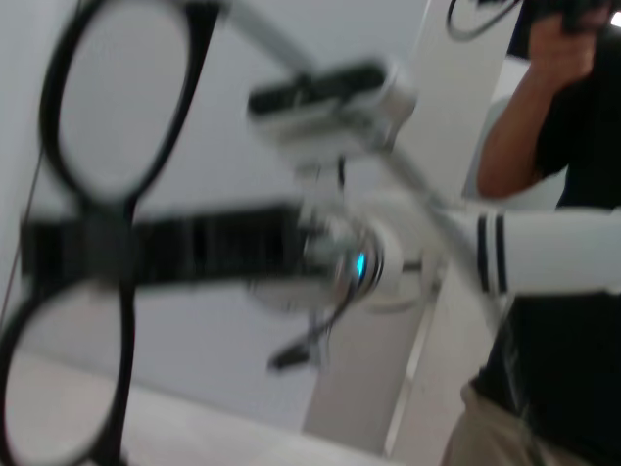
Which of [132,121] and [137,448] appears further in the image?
[132,121]

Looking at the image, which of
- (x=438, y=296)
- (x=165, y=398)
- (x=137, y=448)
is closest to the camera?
(x=137, y=448)

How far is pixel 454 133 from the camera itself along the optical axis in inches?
67.68

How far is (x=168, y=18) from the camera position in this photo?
700mm

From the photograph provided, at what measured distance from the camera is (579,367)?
30.22 inches

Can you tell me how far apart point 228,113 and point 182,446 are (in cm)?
37.0

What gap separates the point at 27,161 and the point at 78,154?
0.06 m

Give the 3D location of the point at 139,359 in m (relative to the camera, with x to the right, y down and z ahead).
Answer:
(-0.203, 0.151, 0.709)

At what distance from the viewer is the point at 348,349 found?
1.66m

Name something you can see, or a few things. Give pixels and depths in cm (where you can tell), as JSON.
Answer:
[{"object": "black glasses", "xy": [91, 242]}, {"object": "person", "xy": [584, 354], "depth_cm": 76.5}]

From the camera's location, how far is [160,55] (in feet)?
2.30

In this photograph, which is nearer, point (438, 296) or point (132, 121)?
point (132, 121)

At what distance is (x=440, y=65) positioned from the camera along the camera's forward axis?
1.71 meters

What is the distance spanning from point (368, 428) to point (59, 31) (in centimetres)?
132.7

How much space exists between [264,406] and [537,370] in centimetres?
37.5

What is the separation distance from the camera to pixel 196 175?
70.4 centimetres

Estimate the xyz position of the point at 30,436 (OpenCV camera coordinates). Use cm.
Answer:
(-25.1, 18.3, 53.9)

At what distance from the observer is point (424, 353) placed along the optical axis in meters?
1.66
